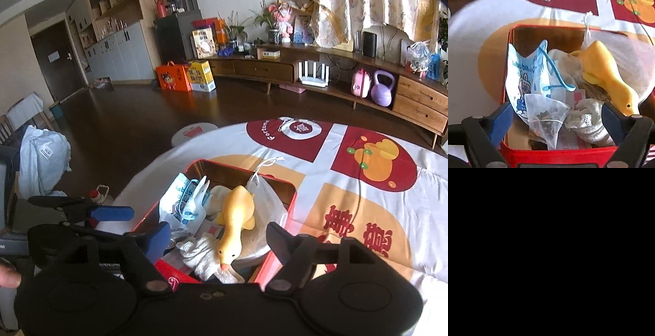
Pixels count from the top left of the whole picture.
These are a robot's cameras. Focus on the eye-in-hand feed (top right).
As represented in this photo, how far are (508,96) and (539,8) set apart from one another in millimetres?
266

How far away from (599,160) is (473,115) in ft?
0.552

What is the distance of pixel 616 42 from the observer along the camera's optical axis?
0.273 m

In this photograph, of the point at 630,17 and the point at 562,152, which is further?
the point at 630,17

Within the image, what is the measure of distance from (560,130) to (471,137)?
148mm

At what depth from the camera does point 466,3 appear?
1217mm

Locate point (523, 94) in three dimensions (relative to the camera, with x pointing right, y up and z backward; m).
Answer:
(-0.033, -0.012, -0.241)

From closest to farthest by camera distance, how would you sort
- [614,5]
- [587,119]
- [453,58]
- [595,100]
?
[587,119], [595,100], [453,58], [614,5]

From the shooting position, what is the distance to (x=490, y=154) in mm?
70

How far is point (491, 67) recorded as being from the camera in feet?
1.026

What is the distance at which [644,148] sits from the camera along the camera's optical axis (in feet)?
0.243

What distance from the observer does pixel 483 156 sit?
68 mm

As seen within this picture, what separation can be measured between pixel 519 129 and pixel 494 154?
0.174 meters

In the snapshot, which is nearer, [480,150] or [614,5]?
[480,150]

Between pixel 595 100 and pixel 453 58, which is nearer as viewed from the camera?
pixel 595 100

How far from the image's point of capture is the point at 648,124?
9.4 centimetres

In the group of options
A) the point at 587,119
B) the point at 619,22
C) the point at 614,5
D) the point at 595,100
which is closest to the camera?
the point at 587,119

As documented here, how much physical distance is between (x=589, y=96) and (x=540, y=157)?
0.098 metres

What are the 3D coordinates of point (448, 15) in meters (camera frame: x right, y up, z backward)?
(-0.480, 0.302, -0.833)

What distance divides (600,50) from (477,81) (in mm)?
181

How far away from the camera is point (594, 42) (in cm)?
25.3

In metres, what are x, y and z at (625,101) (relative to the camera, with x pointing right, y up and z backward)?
(0.081, -0.021, -0.216)

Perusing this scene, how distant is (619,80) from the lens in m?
0.230
